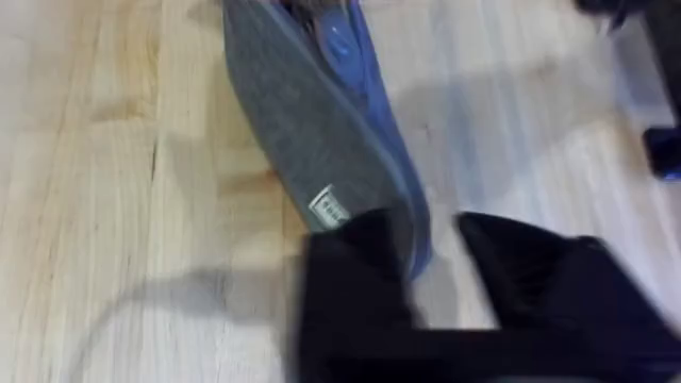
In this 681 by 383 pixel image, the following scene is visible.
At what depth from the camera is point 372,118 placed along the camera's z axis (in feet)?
0.675

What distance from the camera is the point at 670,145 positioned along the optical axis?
334 millimetres

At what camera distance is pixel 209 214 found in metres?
0.274

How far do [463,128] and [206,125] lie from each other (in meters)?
0.206

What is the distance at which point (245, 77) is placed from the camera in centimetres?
26.3

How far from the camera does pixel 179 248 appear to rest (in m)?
0.265

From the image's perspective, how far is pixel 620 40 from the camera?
376mm

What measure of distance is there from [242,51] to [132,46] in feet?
0.375

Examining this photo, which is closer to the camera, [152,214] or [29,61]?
[152,214]

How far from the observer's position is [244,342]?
0.253 m

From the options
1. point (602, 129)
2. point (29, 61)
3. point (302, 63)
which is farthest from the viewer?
point (602, 129)

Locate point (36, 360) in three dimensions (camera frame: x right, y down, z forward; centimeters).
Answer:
(-18.2, 10.0, 23.5)

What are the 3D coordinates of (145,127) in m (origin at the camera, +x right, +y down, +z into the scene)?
(-0.142, -0.051, 0.287)

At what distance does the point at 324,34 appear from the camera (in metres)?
0.208

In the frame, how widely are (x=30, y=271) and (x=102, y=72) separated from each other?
151 mm

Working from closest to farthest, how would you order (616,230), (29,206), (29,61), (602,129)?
(29,206) < (29,61) < (616,230) < (602,129)

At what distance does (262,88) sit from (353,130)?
7.8 cm

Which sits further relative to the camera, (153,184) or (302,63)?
(153,184)

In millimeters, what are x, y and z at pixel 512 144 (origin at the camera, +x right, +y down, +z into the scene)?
(147, -43, 325)

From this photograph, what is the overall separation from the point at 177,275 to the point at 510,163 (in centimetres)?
26.9

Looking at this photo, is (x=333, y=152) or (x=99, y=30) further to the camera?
(x=99, y=30)

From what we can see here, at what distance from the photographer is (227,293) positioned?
26.0 centimetres
